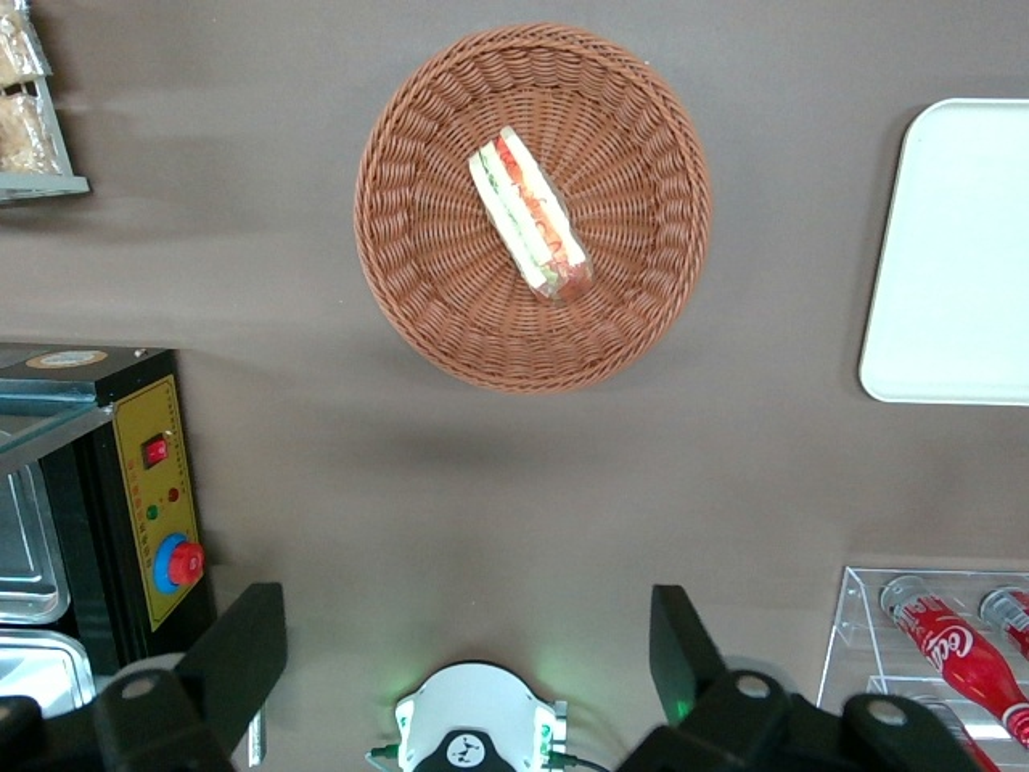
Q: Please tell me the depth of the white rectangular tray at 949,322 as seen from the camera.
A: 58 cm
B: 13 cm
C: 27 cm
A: A: 58 cm
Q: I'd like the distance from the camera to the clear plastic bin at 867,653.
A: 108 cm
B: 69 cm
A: B: 69 cm
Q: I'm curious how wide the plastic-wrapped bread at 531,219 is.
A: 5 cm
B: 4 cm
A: A: 5 cm
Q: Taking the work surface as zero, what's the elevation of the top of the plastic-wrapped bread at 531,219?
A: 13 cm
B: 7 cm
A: A: 13 cm
